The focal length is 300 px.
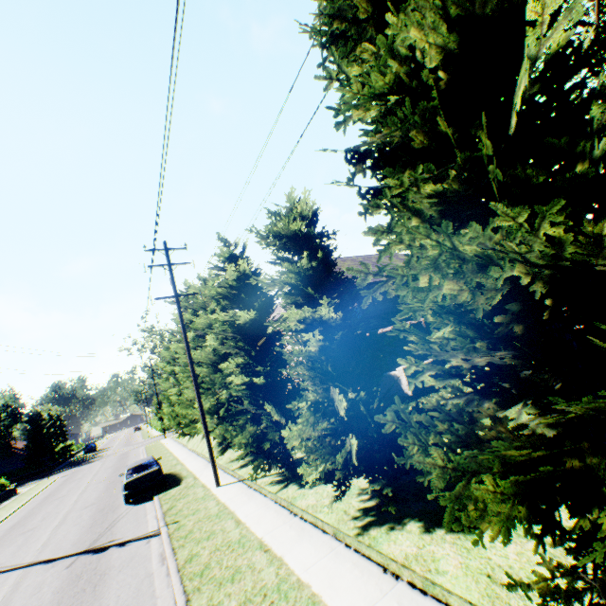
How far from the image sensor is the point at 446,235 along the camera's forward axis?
308 centimetres

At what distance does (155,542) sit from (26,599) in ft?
11.2

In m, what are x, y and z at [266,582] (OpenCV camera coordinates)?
(-0.73, 5.63, 6.10)

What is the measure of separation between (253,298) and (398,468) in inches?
327

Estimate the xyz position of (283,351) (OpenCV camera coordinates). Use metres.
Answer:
(-0.55, 1.39, 8.61)

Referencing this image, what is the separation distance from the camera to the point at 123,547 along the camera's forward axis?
10.2m

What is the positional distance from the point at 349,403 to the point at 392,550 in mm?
3031

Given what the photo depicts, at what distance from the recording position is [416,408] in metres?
8.02

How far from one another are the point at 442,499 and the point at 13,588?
14.3 m

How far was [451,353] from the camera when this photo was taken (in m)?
4.33

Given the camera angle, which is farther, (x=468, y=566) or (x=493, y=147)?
(x=468, y=566)

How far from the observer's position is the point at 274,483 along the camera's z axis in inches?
467

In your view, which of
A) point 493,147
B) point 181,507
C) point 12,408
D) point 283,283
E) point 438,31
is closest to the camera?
point 438,31

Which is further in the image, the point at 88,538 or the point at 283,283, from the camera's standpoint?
the point at 88,538

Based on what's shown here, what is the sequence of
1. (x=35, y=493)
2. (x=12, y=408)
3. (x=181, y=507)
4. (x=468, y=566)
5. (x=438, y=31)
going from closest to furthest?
1. (x=438, y=31)
2. (x=468, y=566)
3. (x=181, y=507)
4. (x=35, y=493)
5. (x=12, y=408)

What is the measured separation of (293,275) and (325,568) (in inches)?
264

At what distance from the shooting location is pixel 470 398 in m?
5.27

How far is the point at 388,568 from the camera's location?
5488 millimetres

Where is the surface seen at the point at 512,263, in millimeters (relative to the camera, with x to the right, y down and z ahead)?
(2159, -405, 3119)

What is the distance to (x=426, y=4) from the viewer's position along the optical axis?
140 inches

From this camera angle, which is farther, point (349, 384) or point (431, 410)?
point (431, 410)

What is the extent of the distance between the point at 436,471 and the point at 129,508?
16870 millimetres

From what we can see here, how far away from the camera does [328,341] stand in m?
7.80
